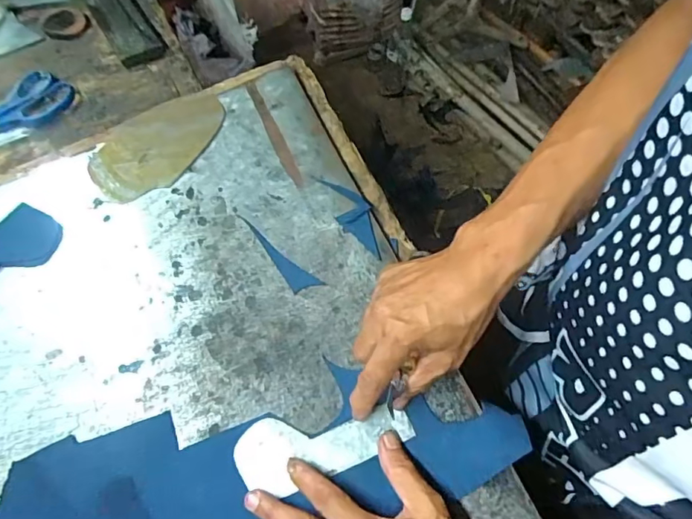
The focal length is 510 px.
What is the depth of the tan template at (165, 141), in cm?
51.8
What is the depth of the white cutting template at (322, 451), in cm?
39.6
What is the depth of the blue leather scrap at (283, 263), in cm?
46.7
